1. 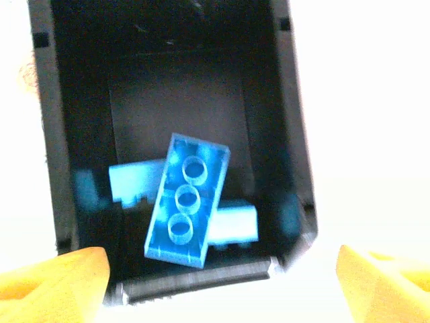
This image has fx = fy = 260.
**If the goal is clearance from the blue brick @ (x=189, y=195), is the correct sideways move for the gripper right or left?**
right

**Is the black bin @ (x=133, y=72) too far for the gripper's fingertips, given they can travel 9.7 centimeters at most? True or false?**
True.

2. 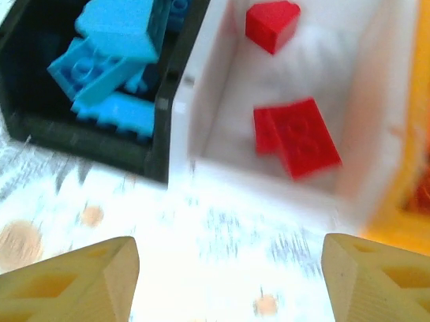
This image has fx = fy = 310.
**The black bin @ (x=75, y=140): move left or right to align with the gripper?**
right

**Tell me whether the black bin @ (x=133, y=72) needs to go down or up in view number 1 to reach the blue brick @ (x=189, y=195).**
down

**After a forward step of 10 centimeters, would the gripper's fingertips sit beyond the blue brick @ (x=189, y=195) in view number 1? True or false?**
True.

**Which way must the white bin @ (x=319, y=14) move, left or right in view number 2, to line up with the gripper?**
left

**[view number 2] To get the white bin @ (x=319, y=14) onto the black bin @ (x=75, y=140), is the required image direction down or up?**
down

